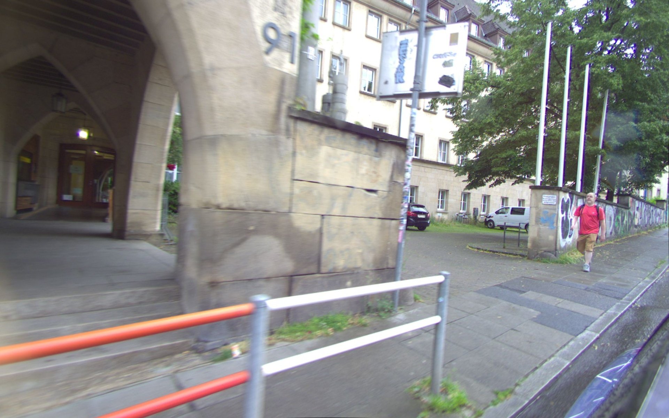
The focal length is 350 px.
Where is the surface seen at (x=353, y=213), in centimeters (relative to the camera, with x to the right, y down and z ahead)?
(27, 9, 403)

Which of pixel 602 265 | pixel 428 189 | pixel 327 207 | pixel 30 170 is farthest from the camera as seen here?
pixel 428 189

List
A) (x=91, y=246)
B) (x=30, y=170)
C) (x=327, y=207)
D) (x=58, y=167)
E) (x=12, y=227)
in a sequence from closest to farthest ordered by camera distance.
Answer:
(x=327, y=207)
(x=91, y=246)
(x=12, y=227)
(x=30, y=170)
(x=58, y=167)

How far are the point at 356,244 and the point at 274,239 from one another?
43.3 inches

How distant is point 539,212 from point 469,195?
73.0ft

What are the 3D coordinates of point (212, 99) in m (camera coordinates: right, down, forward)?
(-1.00, -0.86, 2.93)

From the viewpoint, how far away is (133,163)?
21.2ft

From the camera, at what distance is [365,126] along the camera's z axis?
397cm

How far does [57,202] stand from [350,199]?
49.7 ft

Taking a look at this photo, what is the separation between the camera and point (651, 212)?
18501 millimetres

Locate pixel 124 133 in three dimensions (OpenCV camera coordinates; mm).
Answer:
(-4052, -1360, 6833)

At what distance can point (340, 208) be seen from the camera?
12.8 feet

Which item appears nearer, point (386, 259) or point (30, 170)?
point (386, 259)

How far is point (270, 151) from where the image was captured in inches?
130

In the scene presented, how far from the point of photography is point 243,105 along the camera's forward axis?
310 centimetres

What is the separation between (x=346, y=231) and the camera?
396cm

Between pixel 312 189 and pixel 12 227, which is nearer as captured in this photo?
pixel 312 189

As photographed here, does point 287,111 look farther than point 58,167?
No

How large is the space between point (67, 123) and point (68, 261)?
12.3 m

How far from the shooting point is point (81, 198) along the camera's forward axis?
1433 centimetres

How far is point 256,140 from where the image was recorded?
3.20 metres

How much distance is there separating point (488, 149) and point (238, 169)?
18.2m

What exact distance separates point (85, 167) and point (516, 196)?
111 feet
